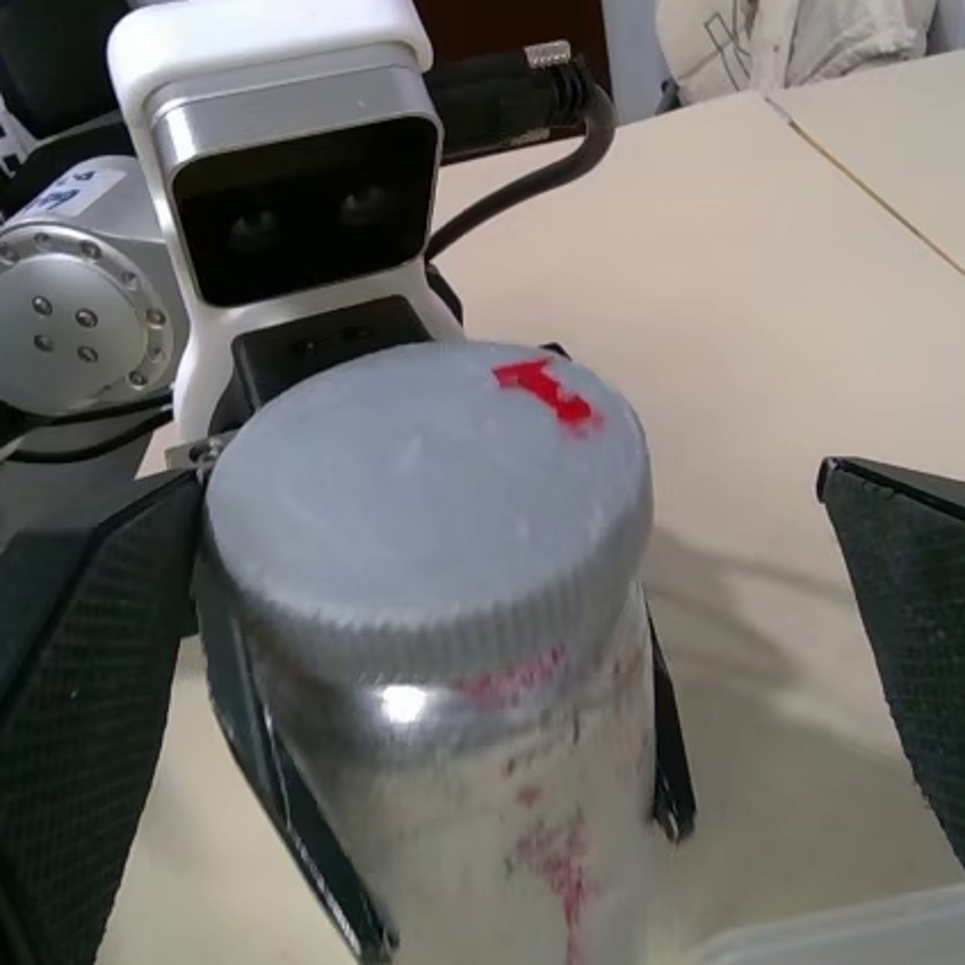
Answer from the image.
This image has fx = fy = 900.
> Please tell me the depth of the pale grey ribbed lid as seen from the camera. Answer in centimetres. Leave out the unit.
9
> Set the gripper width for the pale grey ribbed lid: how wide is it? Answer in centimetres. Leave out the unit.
4
